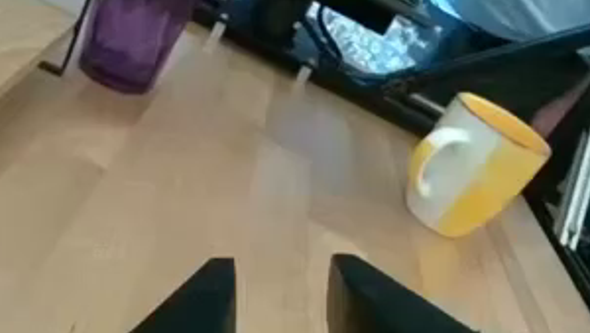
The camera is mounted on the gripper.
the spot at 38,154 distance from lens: 36.0 cm
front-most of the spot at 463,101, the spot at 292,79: The spot at 463,101
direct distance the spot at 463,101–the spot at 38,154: 33.7 cm
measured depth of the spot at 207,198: 41.8 cm
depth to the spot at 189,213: 39.3 cm
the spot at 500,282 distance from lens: 54.8 cm
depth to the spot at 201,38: 67.5 cm
